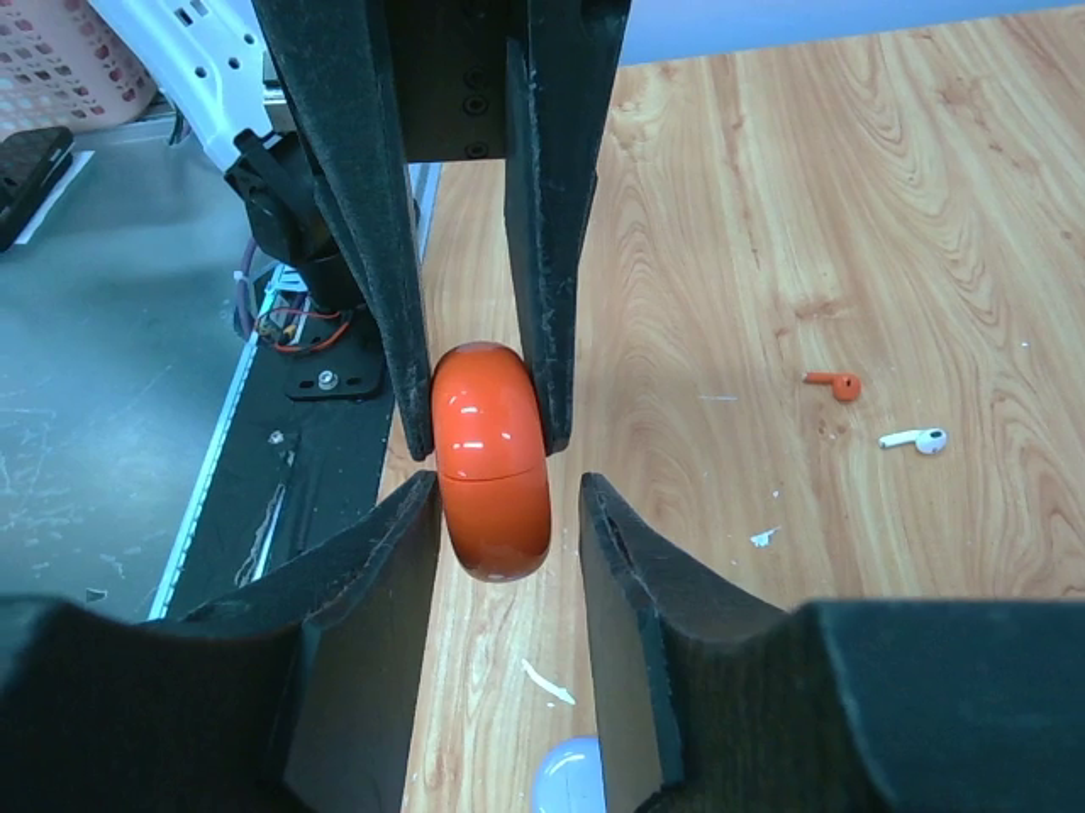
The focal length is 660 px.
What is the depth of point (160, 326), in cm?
52.7
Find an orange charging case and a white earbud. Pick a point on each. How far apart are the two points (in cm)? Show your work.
Orange charging case: at (487, 427), depth: about 11.6 cm
White earbud: at (928, 441), depth: about 36.0 cm
Difference in the image plane: about 22.5 cm
Depth difference = 36.0 - 11.6 = 24.4 cm
Straight-line distance = sqrt(difference in the image plane^2 + depth difference^2) = sqrt(22.5^2 + 24.4^2) = 33.2 cm
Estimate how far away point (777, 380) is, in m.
0.410
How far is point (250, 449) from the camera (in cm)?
44.3
